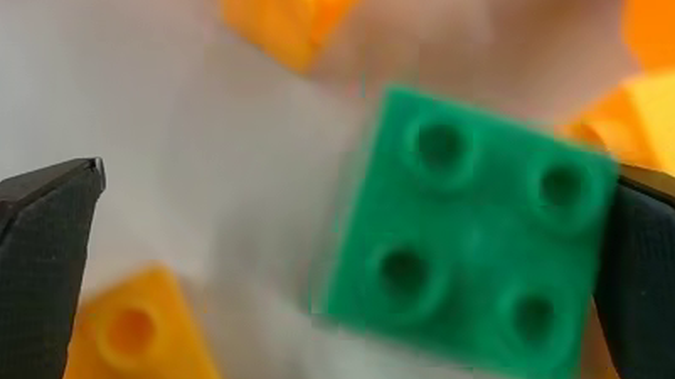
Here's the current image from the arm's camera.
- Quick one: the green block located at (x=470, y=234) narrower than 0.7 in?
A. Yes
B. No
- B.
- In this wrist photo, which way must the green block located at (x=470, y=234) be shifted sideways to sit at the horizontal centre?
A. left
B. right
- A.
